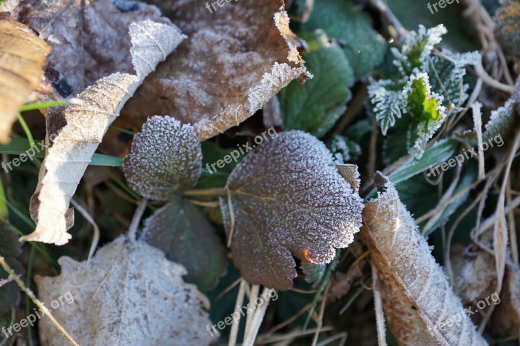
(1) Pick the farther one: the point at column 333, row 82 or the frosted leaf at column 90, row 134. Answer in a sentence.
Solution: Looking at the point at column 333, row 82 and the frosted leaf at column 90, row 134, the one further back is the point at column 333, row 82.
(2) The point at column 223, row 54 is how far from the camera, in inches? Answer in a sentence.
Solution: The estimated depth of the point at column 223, row 54 from the camera is 7.2 inches.
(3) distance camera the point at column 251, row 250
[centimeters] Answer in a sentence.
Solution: In camera coordinates, the point at column 251, row 250 has a depth of 18.1 centimeters.
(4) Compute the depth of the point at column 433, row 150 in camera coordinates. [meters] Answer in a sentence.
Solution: The point at column 433, row 150 appears at a camera distance of 0.186 meters.
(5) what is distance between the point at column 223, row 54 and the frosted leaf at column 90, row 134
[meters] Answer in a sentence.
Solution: The frosted leaf at column 90, row 134 lies at a distance from the point at column 223, row 54 of about 0.043 meters.
